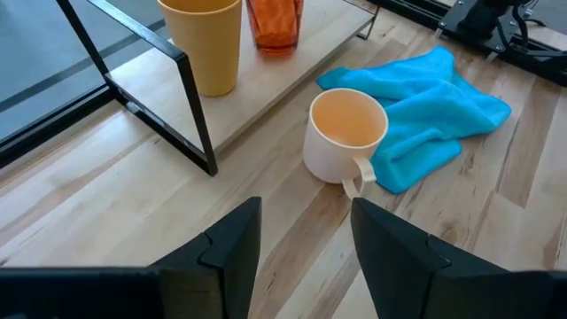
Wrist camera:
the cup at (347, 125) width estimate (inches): 3.0
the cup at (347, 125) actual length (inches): 4.4
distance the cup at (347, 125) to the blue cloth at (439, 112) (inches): 6.0
